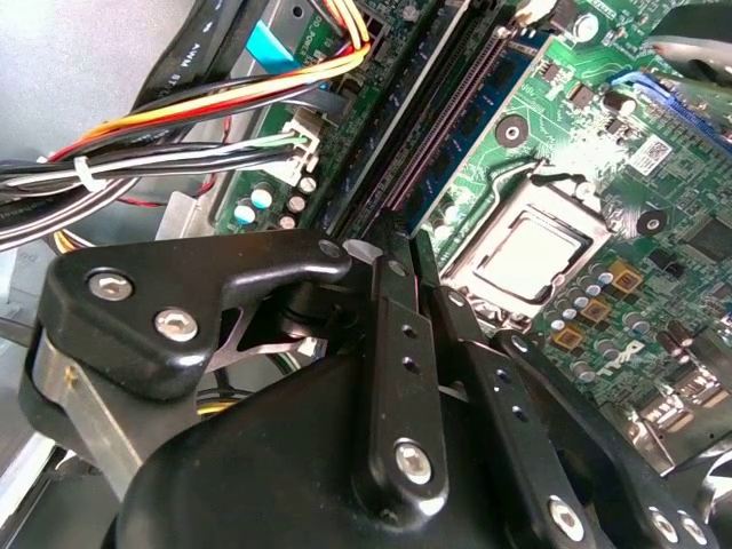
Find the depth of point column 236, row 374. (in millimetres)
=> About 242 millimetres.
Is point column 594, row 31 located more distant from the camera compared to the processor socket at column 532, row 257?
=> No.
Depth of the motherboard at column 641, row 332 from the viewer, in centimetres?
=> About 21.3 centimetres.
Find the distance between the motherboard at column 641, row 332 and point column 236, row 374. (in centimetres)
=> About 20.3 centimetres.
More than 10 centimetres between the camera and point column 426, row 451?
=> No.
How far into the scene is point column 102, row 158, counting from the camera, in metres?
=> About 0.113 metres.
